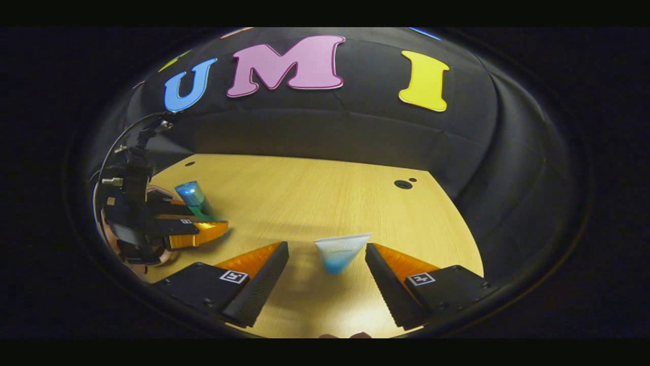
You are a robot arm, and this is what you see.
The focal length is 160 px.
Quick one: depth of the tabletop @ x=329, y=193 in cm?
roughly 35.3 centimeters
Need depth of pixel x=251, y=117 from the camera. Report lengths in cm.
roughly 41.9 centimeters
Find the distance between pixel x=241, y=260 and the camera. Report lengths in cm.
roughly 9.7 centimeters
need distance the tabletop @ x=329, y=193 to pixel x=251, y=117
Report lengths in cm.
roughly 41.0 centimeters
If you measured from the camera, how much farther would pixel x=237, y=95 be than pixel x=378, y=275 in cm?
roughly 23.2 centimeters
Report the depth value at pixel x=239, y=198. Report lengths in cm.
roughly 32.1 centimeters
